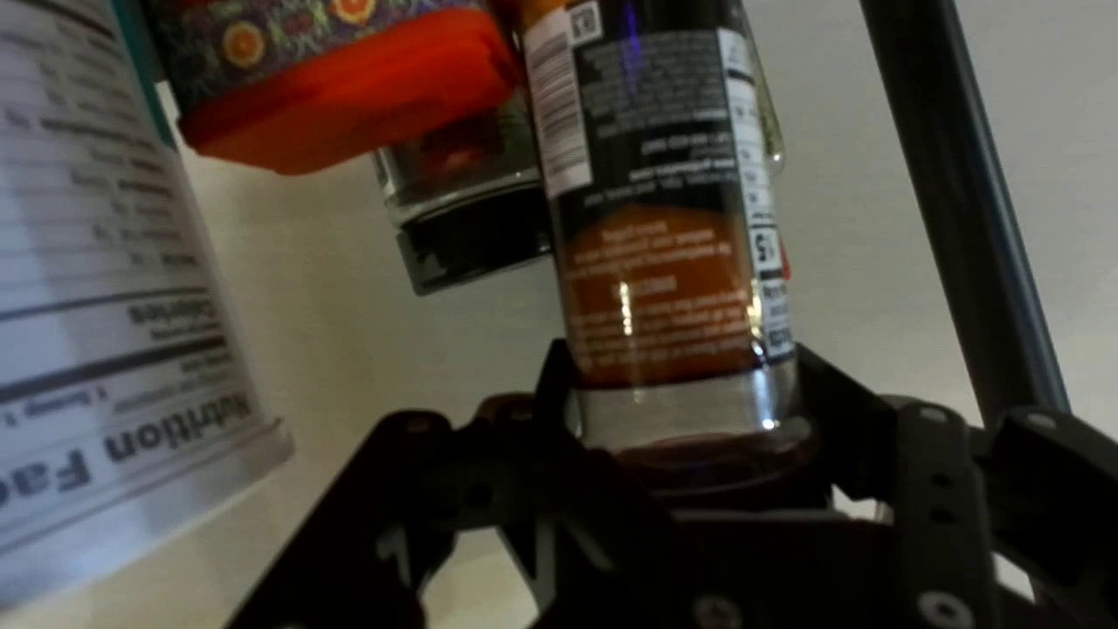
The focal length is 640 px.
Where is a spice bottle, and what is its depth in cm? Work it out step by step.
Position in the image: (655, 192)
Opposite edges: (552, 230), (773, 199)
Apparent span = √((773 − 552)² + (230 − 199)²) = 223 px
Actual span ≈ 4.5 cm
Distance from the camera = focal length × actual span ÷ apparent span = 640 × 4.5 ÷ 223 = 12.9 cm
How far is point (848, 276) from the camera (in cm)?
38.7
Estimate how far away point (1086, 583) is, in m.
0.099
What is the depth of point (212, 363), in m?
0.101
